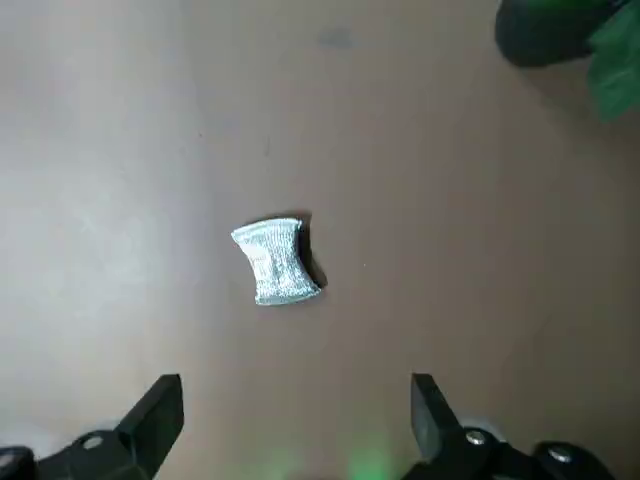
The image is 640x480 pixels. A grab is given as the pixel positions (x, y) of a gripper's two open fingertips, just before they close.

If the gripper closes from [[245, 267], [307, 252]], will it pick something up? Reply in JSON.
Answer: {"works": true}

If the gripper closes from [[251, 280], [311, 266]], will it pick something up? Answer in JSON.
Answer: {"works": true}

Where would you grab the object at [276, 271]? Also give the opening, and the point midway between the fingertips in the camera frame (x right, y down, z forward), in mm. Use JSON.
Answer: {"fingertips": [[246, 269], [307, 254]], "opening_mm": 87, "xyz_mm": [-60, 27, 524]}

